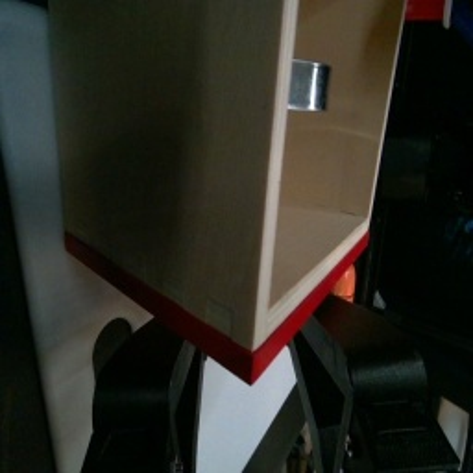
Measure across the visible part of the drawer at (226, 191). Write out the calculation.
Real size ≈ 12.7 cm
Edges: (63, 191), (374, 191)
Apparent size = 374 − 63 = 311 px
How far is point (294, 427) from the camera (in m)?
0.390
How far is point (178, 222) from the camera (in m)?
0.071
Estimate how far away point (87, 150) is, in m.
0.098
